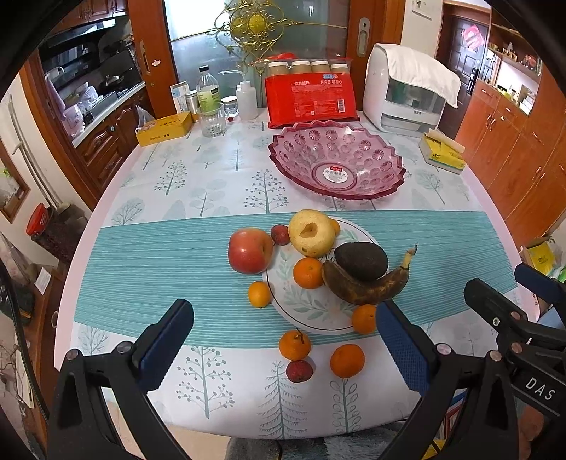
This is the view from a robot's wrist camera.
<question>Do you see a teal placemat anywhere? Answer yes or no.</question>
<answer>Yes.</answer>
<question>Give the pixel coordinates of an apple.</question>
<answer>250,250</answer>
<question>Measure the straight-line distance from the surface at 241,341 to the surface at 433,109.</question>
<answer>Roughly 80.8 centimeters.</answer>
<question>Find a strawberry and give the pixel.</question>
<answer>I can't tell, because I don't see any strawberry.</answer>
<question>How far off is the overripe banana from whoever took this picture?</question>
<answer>Roughly 28.2 centimeters.</answer>
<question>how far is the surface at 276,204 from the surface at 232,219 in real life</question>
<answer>Roughly 8.6 centimeters.</answer>
